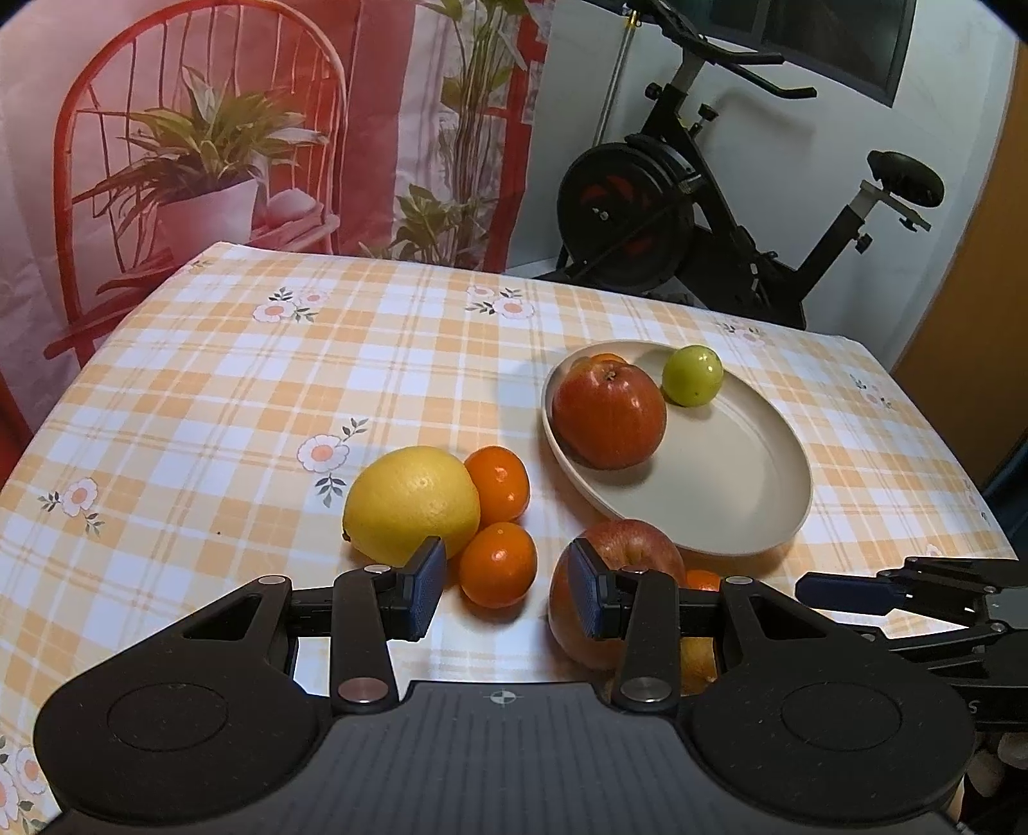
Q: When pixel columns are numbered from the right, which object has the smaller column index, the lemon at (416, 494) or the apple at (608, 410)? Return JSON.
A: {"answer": "the apple"}
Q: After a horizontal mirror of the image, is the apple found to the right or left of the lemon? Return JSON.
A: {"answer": "left"}
